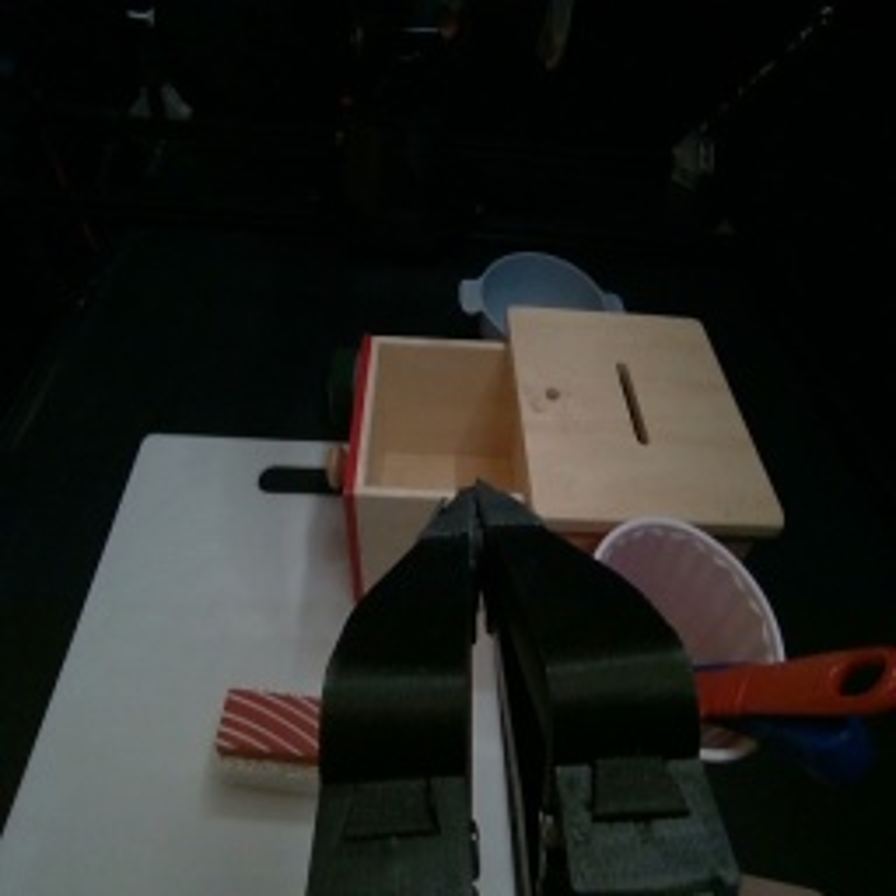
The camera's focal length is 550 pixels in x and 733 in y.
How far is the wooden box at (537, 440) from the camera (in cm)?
38.6
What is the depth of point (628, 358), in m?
0.423
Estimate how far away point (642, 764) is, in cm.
7.1
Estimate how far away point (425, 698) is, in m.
0.071
